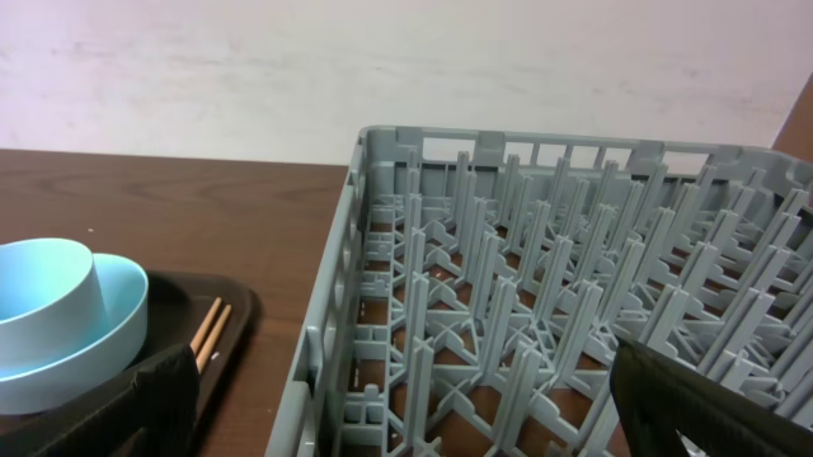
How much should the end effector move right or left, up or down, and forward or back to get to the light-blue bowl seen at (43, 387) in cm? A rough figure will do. The fingertips need to go 20 cm left, 11 cm down and 10 cm forward.
